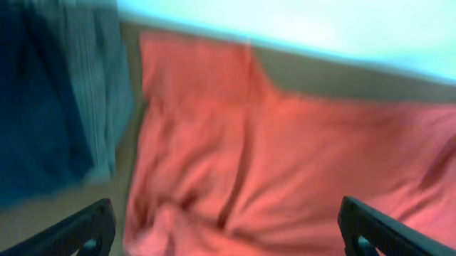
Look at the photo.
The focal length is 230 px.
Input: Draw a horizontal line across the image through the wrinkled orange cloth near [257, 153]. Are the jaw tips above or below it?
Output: below
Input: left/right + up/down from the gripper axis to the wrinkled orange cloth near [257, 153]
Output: right 4.4 centimeters, down 11.4 centimeters
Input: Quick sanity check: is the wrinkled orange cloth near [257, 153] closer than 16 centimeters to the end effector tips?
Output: no
